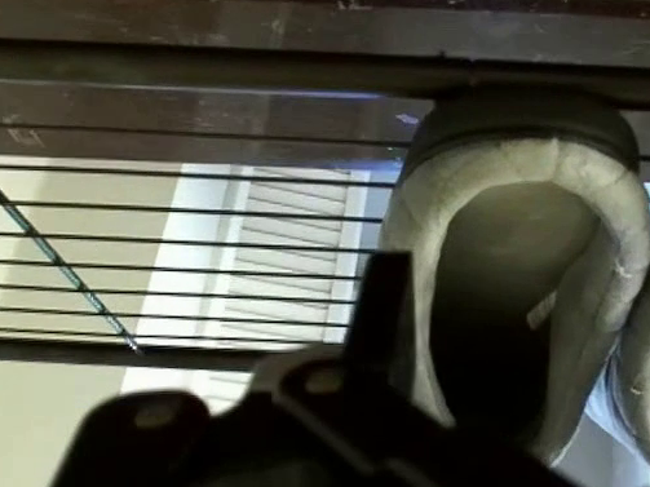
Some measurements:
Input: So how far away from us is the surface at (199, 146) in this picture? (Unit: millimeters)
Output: 668 mm
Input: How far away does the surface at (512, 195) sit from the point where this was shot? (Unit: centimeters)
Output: 31.0 cm
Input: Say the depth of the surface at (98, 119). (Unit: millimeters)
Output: 662 mm
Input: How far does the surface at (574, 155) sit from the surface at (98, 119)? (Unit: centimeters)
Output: 44.8 cm
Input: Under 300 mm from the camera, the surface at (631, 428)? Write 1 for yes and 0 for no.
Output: 0
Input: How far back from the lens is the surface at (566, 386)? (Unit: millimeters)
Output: 368 mm
